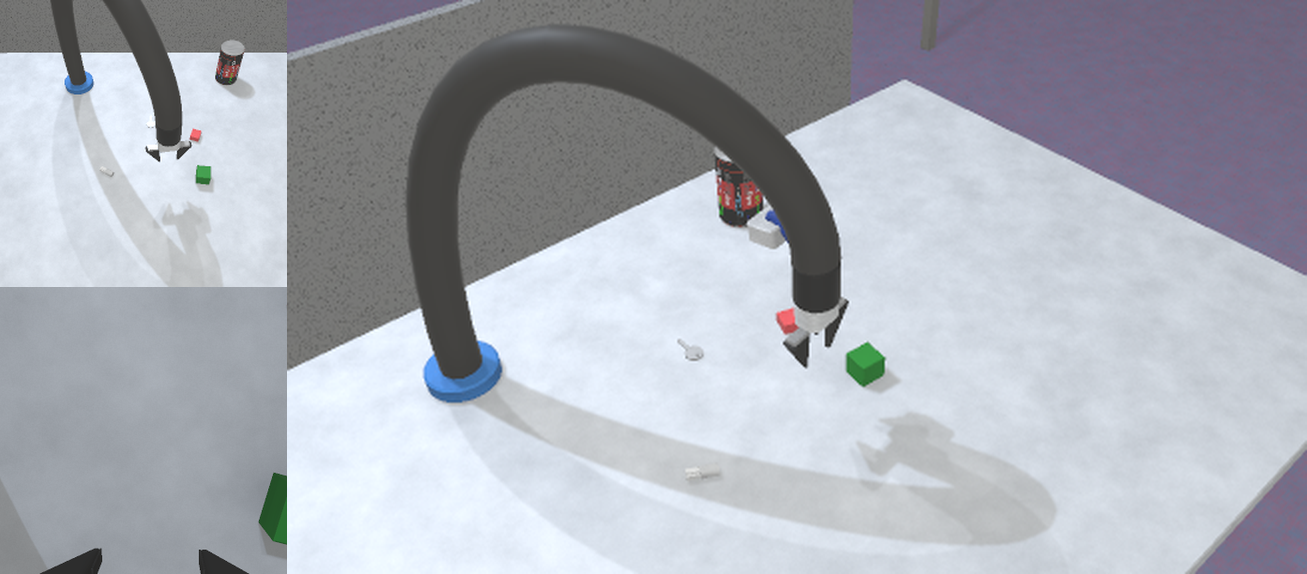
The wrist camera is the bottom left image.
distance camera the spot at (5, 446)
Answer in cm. 23.5
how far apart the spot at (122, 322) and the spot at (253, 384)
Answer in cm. 8.8
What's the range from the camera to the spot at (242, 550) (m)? 0.234
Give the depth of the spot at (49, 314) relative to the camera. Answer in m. 0.226
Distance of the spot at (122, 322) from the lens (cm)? 22.5
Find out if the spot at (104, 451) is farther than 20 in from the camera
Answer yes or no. No.
